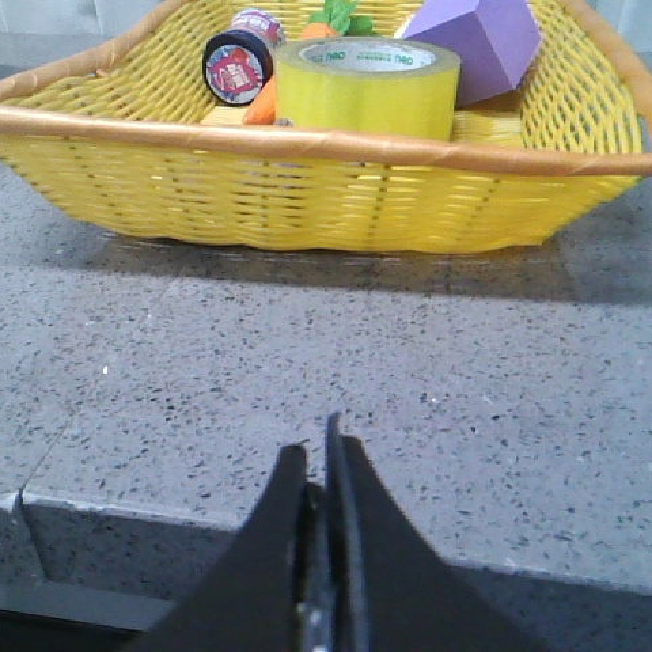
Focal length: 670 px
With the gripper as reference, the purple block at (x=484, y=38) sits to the right.
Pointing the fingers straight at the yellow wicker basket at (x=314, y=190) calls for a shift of 2 millimetres to the left and 22 millimetres up.
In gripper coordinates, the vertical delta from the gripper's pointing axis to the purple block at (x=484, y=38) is 82 millimetres up.
